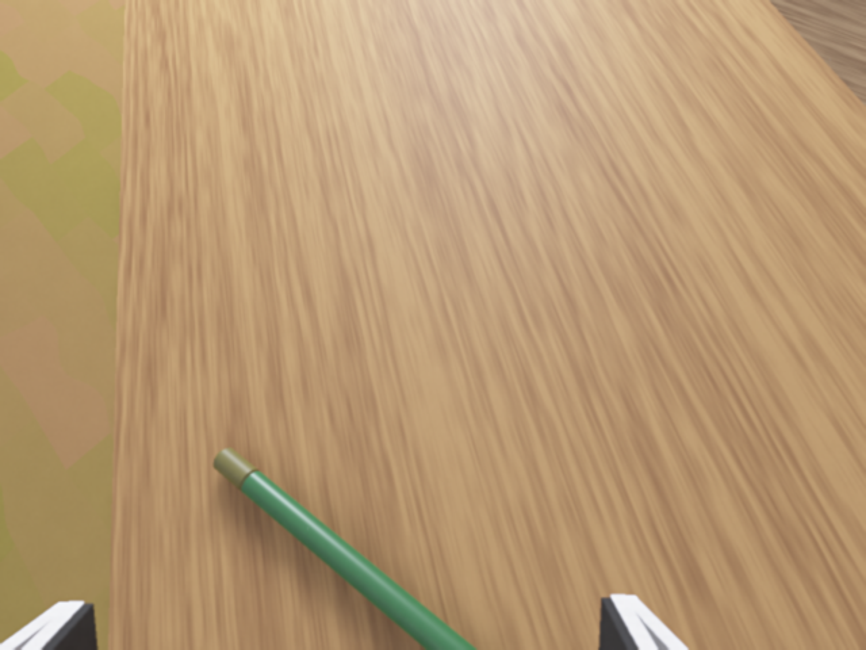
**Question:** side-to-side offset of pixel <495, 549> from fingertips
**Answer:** Compared with the fingertips, pixel <495, 549> sits off to the side by 1.1 in right.

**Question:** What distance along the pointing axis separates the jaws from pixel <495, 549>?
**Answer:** Counting only the direction the gripper points, pixel <495, 549> is ahead of the jaw tips by 2.1 in.

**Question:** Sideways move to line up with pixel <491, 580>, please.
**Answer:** To be in line with pixel <491, 580>, the fingertips should slide 1.1 in right.

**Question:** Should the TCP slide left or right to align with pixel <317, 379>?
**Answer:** The lateral correction needed for pixel <317, 379> is to the left.

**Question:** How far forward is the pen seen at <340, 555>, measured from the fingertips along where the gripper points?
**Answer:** In the gripper's forward direction, the gap from the tips to the pen seen at <340, 555> measures 2.1 in.

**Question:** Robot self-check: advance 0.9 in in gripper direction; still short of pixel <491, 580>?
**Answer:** yep

